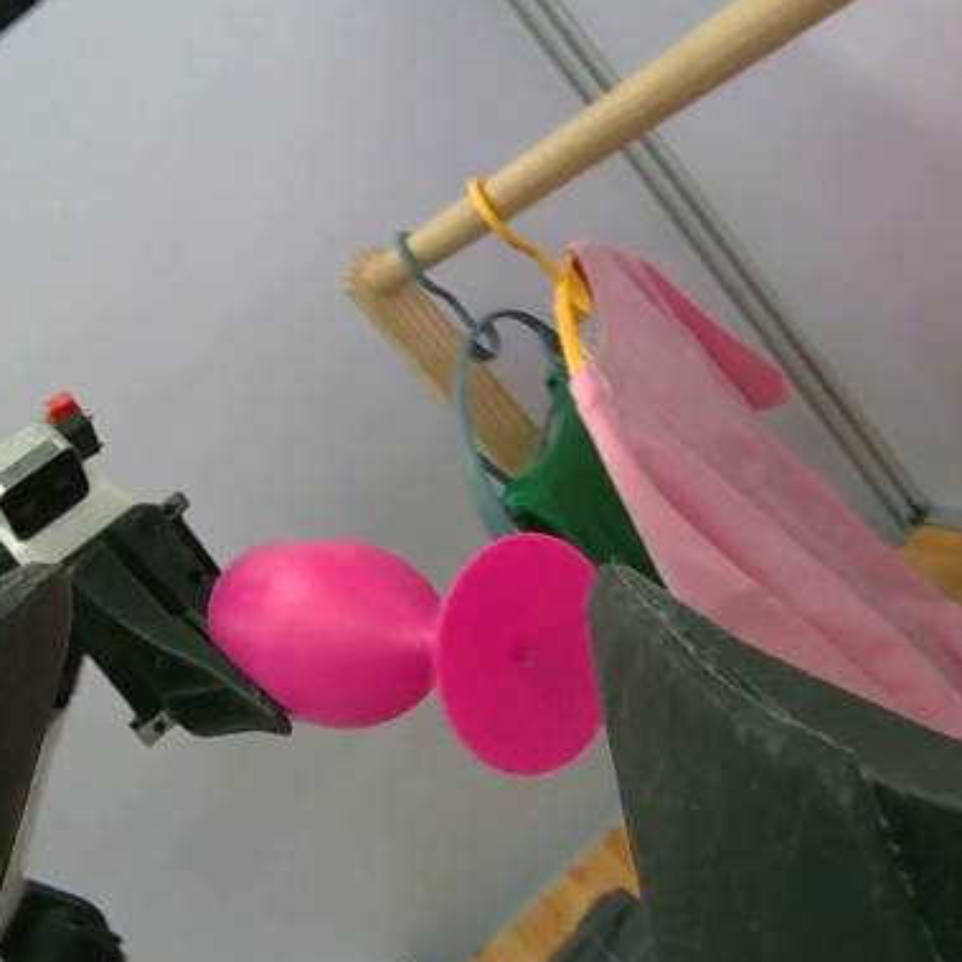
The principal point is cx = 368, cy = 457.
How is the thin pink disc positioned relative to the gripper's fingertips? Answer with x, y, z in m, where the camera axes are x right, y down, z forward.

[0.051, 0.045, 0.153]

